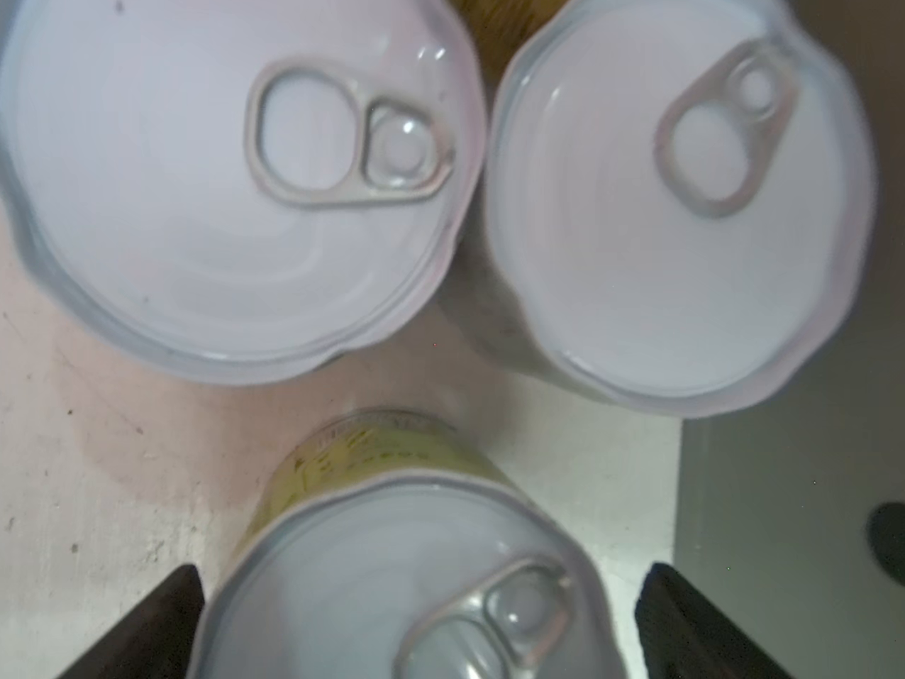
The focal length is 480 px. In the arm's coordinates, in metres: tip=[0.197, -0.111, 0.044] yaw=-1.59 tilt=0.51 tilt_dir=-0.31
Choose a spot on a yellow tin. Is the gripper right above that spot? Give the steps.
Yellow tin: at (395, 651)
Going straight down, the gripper lands at: (413, 600)
Offset right in the image ~ -0.005 m
Offset up in the image ~ 0.000 m
Image right, in the arm's axes = (cos(yaw), sin(yaw)) = (cos(-1.59), sin(-1.59)) = (-0.019, -1.000)
Image up, in the arm's axes = (-sin(yaw), cos(yaw)) = (1.000, -0.019)
Move = offset right * image right + offset up * image up = -0.005 * (-0.019, -1.000) + 0.000 * (1.000, -0.019) = (0.000, 0.005) m
New position = tip + move = (0.197, -0.111) + (0.000, 0.005) = (0.197, -0.106) m
Distance to move = sqrt(0.000**2 + 0.005**2) = 0.005 m
Lined up (within 0.02 m)? 0.005 < 0.02, so yes
